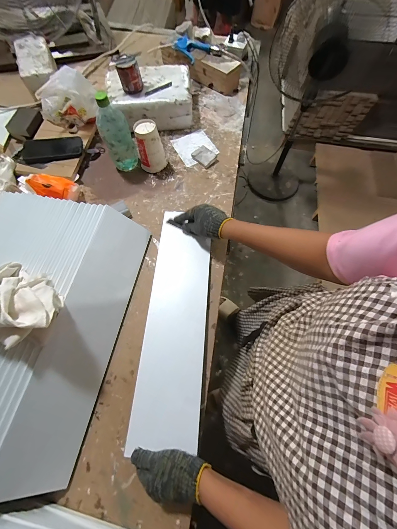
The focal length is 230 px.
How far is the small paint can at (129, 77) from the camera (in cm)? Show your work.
Edges: (122, 54), (136, 94)
Physical size ≈ 12.5 cm
Size in pixels = √((136 − 122)² + (94 − 54)²) = 42 px
Distance from the camera = focal length × physical size ÷ size in pixels = 230 × 12.5 ÷ 42 = 68.5 cm
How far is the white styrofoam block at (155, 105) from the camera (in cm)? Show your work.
Edges: (108, 96), (192, 97)
Physical size ≈ 28.1 cm
Size in pixels = √((192 − 108)² + (97 − 96)²) = 84 px
Distance from the camera = focal length × physical size ÷ size in pixels = 230 × 28.1 ÷ 84 = 76.9 cm
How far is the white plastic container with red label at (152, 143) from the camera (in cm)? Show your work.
Edges: (141, 119), (157, 173)
Physical size ≈ 16.7 cm
Size in pixels = √((157 − 141)² + (173 − 119)²) = 56 px
Distance from the camera = focal length × physical size ÷ size in pixels = 230 × 16.7 ÷ 56 = 68.6 cm
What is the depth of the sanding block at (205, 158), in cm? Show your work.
Edges: (195, 149), (214, 163)
Physical size ≈ 7.2 cm
Size in pixels = √((214 − 195)² + (163 − 149)²) = 24 px
Distance from the camera = focal length × physical size ÷ size in pixels = 230 × 7.2 ÷ 24 = 69.0 cm
